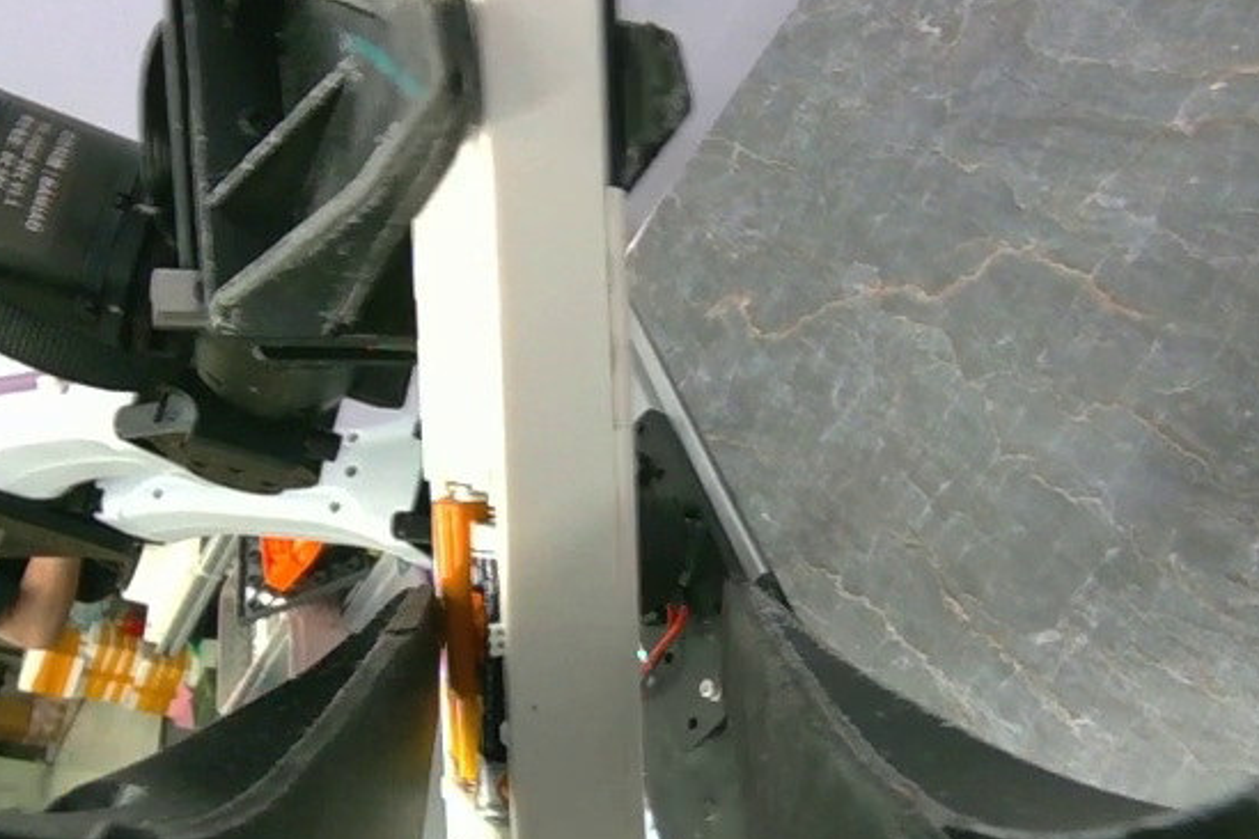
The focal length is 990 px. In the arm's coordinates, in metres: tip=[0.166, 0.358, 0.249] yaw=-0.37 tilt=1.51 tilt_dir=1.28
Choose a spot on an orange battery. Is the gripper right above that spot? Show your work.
Orange battery: pixel (457, 624)
Where the gripper would land: (579, 602)
Gap right in the image: about -0.010 m
Gap up in the image: about -0.004 m
Image right, in the arm's axes = (cos(yaw), sin(yaw)) = (cos(-0.37), sin(-0.37)) = (0.932, -0.362)
Image up, in the arm's axes = (-sin(yaw), cos(yaw)) = (0.362, 0.932)
Move = gap right * image right + gap up * image up = -0.010 * (0.932, -0.362) + (-0.004) * (0.362, 0.932) = (-0.011, 0.000) m
Target = tip + move = (0.166, 0.358) + (-0.011, 0.000) = (0.155, 0.358) m
Distance to move = sqrt((-0.011)^2 + 0.000^2) = 0.011 m
Lined up (within 0.02 m)? 0.011 < 0.02, so yes
